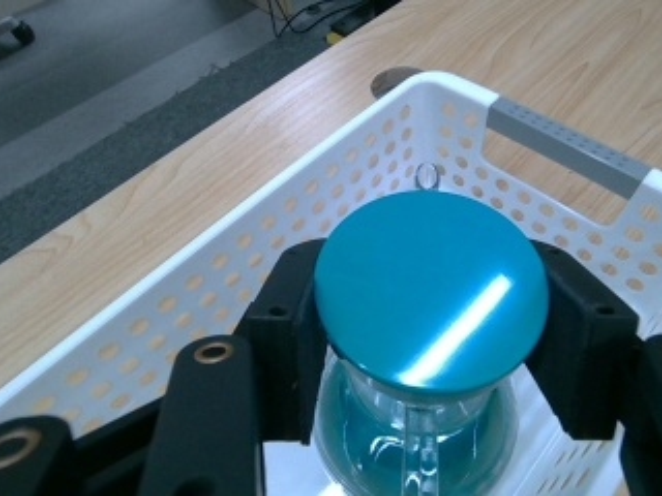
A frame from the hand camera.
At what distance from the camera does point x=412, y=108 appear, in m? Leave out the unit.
0.245
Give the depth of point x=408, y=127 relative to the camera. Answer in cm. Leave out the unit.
25.2
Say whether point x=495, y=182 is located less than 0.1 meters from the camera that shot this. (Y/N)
N
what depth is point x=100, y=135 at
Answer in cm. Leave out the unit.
132.2
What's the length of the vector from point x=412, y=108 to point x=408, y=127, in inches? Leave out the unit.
0.4
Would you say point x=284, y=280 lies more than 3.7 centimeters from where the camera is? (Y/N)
Y
